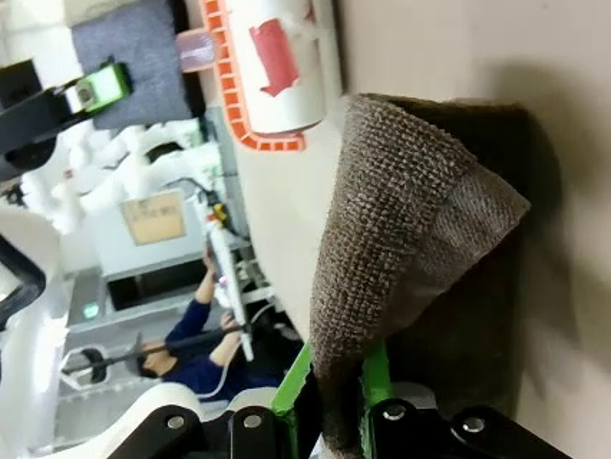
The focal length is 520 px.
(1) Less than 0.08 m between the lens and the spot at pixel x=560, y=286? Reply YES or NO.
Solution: NO
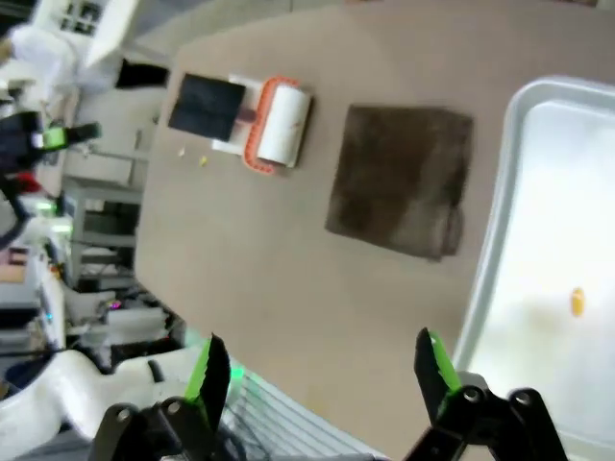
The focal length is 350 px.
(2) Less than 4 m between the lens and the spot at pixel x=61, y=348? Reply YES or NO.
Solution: YES
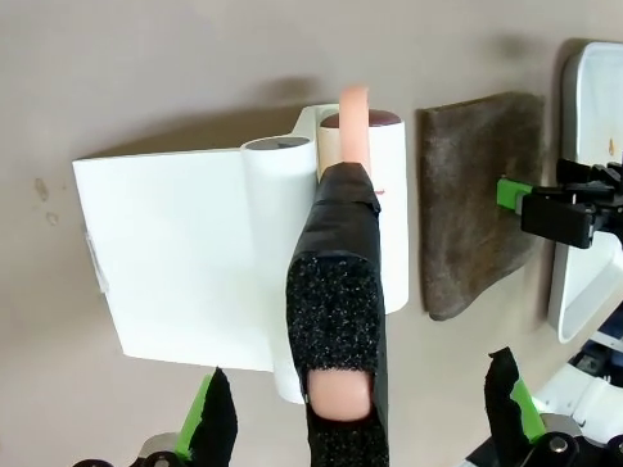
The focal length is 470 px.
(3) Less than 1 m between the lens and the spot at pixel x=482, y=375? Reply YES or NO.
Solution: YES
